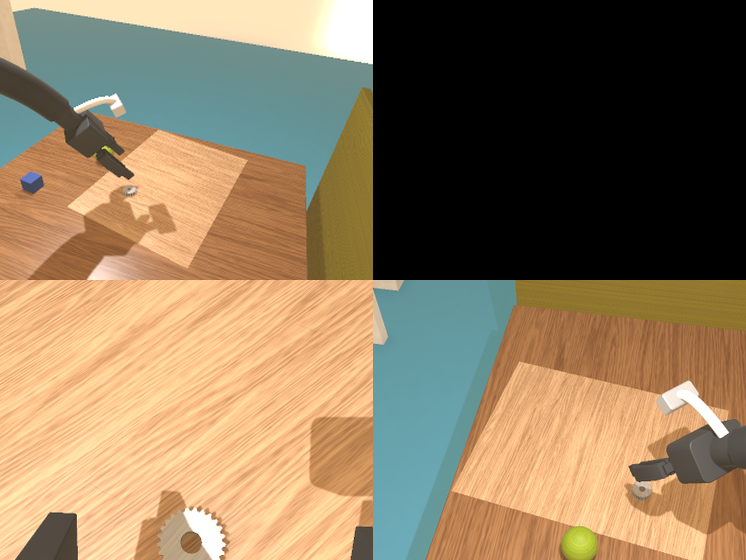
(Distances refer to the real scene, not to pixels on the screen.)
The distance of the spot at pixel [293, 417] from the spot at pixel [270, 351] is about 0.04 m.
The distance of the spot at pixel [220, 403] from the gear at [176, 536] is about 0.08 m.
The distance of the spot at pixel [34, 388] from the spot at pixel [358, 364] is about 0.19 m.
The distance of the spot at pixel [223, 492] from the spot at pixel [258, 393] is about 0.06 m.
By my estimate, the spot at pixel [270, 351] is 0.27 m from the camera.
Relative to the camera, the spot at pixel [34, 388] sits at a depth of 0.27 m.
From the viewpoint of this photo, the gear at [176, 536] is 0.23 m away.
